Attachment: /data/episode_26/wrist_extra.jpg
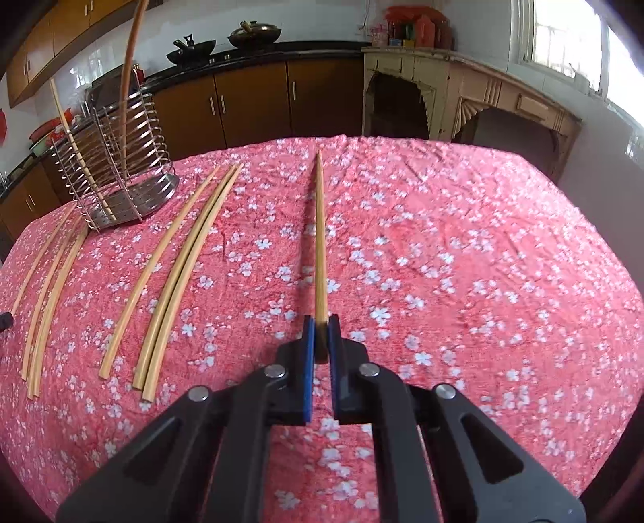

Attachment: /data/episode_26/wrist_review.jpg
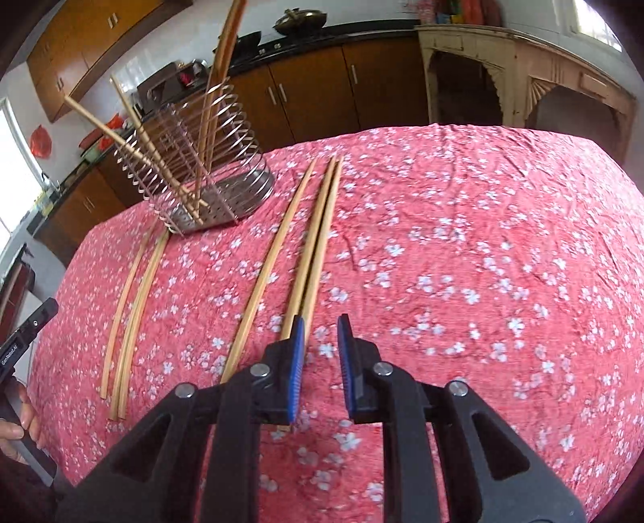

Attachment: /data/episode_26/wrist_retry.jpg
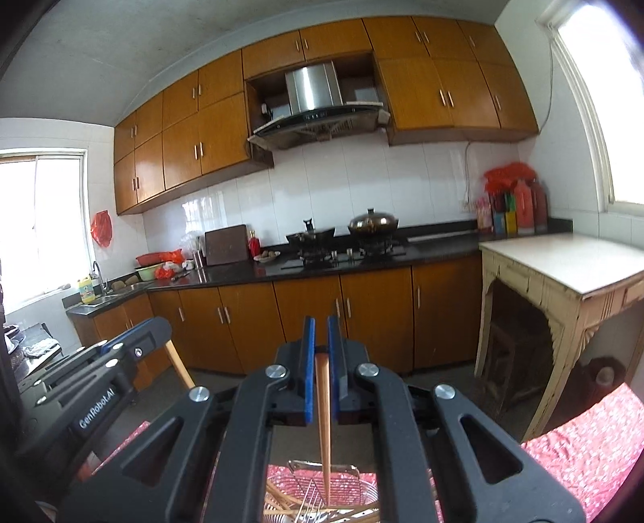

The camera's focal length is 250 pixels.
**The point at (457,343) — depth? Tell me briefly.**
125.0 centimeters.

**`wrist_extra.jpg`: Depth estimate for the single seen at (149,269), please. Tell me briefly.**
Somewhere near 16.5 centimeters.

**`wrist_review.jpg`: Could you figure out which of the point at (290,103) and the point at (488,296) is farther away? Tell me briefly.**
The point at (290,103) is the more distant one.

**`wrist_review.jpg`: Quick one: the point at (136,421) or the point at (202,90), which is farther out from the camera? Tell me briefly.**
The point at (202,90) is further away.

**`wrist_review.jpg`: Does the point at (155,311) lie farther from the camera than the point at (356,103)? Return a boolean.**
false

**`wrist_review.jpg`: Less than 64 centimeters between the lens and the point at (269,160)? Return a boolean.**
true

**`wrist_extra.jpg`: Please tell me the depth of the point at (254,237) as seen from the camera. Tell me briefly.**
Estimated at 19.2 centimeters.

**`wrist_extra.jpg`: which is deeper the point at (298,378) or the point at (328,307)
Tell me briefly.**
It would be the point at (328,307).

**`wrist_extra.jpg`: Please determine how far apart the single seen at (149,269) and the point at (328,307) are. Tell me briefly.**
Close to 14.6 centimeters.

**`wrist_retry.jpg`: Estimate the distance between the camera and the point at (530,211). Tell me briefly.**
Estimated at 113.4 centimeters.

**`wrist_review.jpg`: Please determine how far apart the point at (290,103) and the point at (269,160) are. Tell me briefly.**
Around 106.1 centimeters.

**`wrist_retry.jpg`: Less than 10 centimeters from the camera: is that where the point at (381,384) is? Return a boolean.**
true

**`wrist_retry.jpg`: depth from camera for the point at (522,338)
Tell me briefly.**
Roughly 75.1 centimeters.

